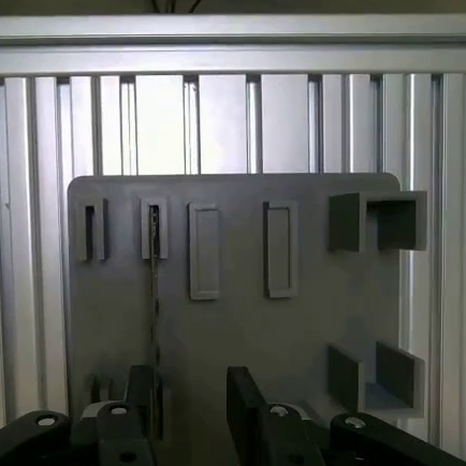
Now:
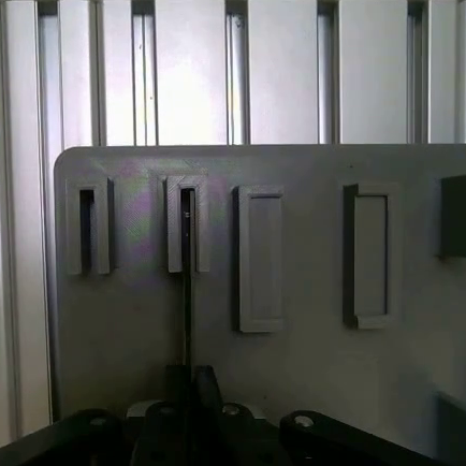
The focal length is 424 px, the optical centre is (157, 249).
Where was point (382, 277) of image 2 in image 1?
[287, 263]
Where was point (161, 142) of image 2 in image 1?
[140, 171]
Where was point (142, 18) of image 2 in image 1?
[127, 87]
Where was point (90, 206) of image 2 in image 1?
[92, 217]
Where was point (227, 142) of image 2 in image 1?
[184, 171]
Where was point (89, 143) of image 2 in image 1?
[91, 172]
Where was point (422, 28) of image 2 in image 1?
[320, 92]
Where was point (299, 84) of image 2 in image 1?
[233, 132]
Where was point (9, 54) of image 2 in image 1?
[36, 113]
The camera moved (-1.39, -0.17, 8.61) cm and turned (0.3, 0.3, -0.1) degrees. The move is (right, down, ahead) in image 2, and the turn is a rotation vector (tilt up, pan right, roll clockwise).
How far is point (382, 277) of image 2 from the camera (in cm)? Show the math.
Same point in image 1: (287, 263)
Lens distortion: small
Corrected for the turn = (287, 263) rotated by (-0.3, -0.3, 0.1) degrees = (285, 265)
Disparity in x = 285 - 382 = -97 px
Pixels from centre = 285 - 157 = 128 px
Depth = (focal length · move right - pixels from centre · move ahead) / disparity = (424 · (-1.39) - 128 · 8.61) / (-97) = (-589.36 - 1102.08) / (-97) = -1691.44 / (-97) = 17.4 cm
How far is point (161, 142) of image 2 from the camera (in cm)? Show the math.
Same point in image 1: (140, 171)
Lens distortion: small
Corrected for the turn = (140, 171) rotated by (-0.3, -0.3, 0.1) degrees = (138, 173)
Disparity in y = 173 - 142 = 31 px
Pixels from centre = 173 - 249 = -76 px
Depth = (focal length · move down - pixels from centre · move ahead) / disparity = (424 · (-0.17) - (-76) · 8.61) / 31 = (-72.08 - (-654.36)) / 31 = 582.28 / 31 = 18.8 cm
